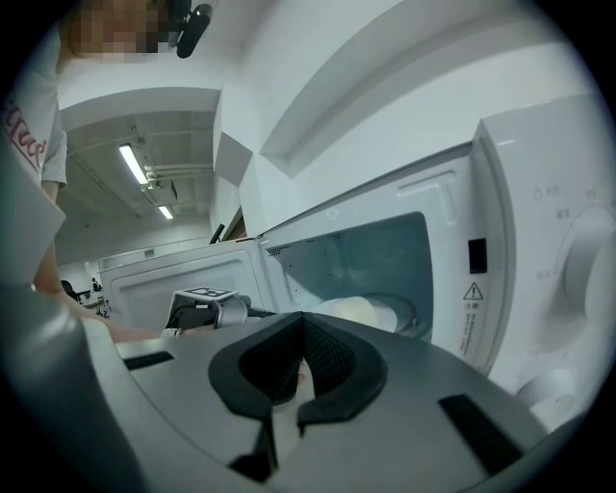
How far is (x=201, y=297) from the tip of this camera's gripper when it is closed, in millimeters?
119

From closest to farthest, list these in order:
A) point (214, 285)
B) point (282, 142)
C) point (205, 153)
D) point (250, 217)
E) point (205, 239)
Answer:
point (214, 285), point (282, 142), point (250, 217), point (205, 153), point (205, 239)

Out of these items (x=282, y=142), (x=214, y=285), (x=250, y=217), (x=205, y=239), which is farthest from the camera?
(x=205, y=239)

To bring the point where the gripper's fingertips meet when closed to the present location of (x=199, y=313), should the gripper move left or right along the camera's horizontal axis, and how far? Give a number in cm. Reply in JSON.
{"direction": "left", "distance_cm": 11.1}

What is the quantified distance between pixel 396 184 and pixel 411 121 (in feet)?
1.354

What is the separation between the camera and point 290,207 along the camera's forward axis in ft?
2.365

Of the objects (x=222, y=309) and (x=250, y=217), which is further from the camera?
(x=250, y=217)

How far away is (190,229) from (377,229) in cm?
582.0

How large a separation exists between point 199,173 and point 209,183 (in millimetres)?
909

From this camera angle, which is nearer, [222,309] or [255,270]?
[222,309]

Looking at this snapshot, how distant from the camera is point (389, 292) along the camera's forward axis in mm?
347

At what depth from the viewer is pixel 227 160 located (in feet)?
2.454

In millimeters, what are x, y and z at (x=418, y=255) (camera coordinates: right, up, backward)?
(262, -33, -290)

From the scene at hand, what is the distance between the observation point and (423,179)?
7.7 centimetres

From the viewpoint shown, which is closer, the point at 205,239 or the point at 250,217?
the point at 250,217

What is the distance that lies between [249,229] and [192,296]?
0.782m

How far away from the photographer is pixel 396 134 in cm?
32.6

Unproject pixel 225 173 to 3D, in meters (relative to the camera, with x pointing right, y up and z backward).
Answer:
(-0.550, 0.463, -0.868)

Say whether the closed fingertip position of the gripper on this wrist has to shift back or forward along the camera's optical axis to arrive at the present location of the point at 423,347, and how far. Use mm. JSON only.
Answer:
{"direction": "back", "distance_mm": 54}

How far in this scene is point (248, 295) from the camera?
281 millimetres

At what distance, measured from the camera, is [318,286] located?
39.9cm

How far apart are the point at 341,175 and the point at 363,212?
46.0cm

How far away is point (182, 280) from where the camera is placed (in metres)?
0.219

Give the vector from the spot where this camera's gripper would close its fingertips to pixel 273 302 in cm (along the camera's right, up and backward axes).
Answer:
(-6.4, -8.2, -19.5)

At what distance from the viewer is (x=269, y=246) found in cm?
28.1

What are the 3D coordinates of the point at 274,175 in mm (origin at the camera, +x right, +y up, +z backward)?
(-160, 337, -699)

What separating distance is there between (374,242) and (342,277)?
15.3 cm
